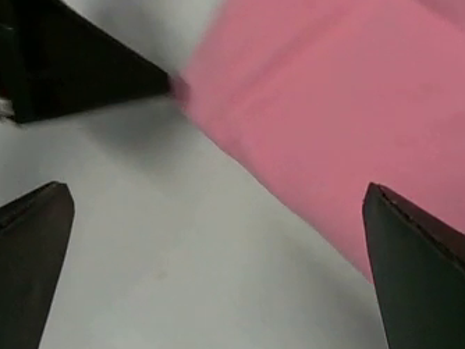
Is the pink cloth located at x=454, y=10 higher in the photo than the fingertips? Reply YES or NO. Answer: YES
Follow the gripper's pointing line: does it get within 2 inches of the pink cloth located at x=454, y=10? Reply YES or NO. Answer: NO
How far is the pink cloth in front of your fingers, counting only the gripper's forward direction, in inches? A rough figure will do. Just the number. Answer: 5
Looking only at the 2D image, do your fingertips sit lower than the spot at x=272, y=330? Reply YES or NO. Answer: NO
